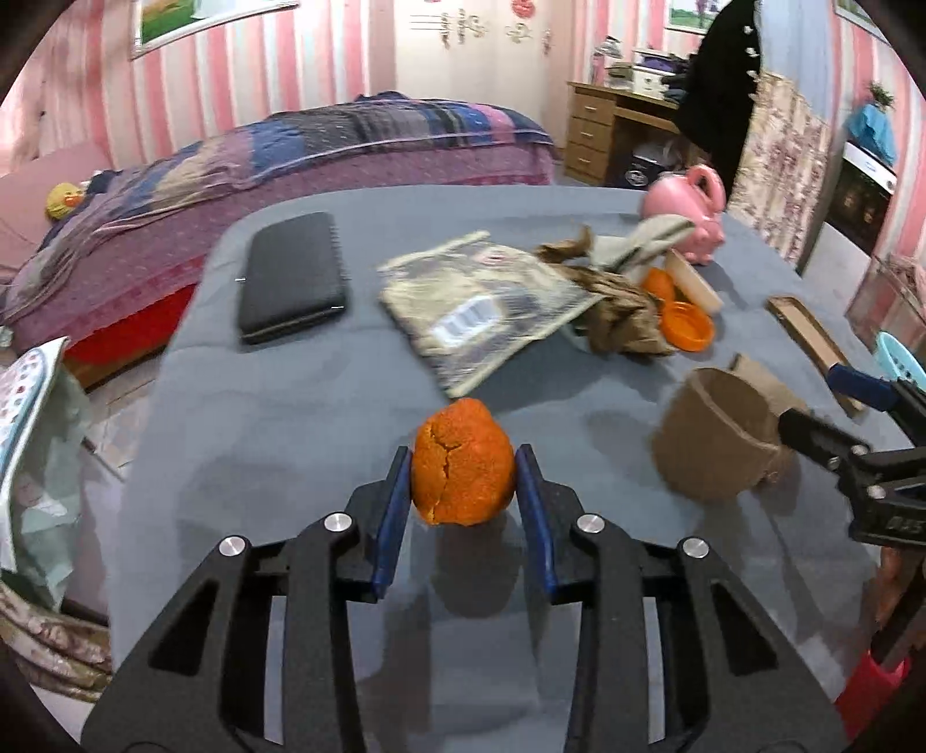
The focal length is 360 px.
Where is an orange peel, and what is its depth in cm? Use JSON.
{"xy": [463, 472], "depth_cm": 9.9}
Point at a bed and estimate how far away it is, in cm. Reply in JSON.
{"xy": [290, 151], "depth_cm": 76.9}
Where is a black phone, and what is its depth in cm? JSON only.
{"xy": [293, 278], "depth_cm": 22.3}
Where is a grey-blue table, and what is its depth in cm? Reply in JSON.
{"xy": [278, 417], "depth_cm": 16.2}
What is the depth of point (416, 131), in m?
0.895
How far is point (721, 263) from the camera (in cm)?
30.4
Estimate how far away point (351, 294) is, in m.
0.232
